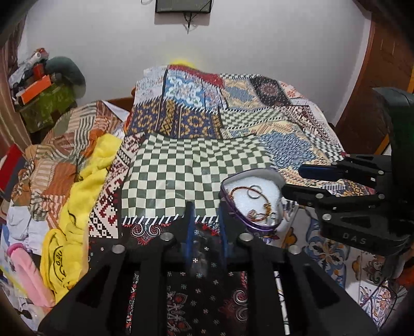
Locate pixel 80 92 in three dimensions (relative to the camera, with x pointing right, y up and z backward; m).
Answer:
(-1.197, 0.698, -1.010)

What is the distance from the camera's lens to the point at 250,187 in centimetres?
23.1

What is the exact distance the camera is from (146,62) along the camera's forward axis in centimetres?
101.0

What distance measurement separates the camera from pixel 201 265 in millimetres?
161

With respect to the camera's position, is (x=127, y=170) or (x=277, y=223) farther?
(x=127, y=170)

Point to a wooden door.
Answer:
[383,78]

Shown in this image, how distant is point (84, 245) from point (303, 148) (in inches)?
18.63

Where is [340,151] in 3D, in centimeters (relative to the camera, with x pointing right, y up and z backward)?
(40.2, 4.5, -35.4)

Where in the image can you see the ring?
(254, 192)

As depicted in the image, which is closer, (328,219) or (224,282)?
(328,219)

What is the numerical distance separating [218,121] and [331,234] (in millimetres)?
391

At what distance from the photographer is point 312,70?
3.749 feet

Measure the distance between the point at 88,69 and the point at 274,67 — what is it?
1.668 meters

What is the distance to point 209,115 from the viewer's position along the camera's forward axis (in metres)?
0.428

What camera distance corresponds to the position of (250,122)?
0.419 m

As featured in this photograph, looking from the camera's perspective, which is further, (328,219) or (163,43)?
(163,43)

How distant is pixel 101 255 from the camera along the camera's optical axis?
17.0cm

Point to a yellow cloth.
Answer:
(78, 197)

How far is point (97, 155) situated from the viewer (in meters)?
0.341

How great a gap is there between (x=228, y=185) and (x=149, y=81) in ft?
1.378
